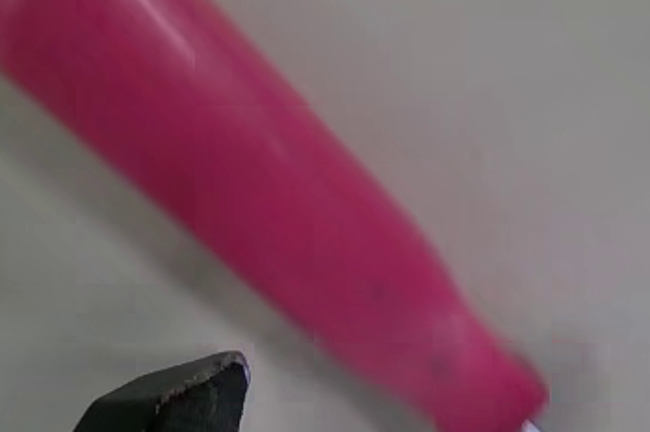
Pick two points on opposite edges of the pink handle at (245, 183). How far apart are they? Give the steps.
Physical size: about 2.1 cm
Edges: (195, 234), (314, 115)
Size in pixels = sqrt((314 - 195)^2 + (234 - 115)^2) = 168 px
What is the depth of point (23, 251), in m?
0.09
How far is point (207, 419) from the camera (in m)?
0.09
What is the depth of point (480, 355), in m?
0.11
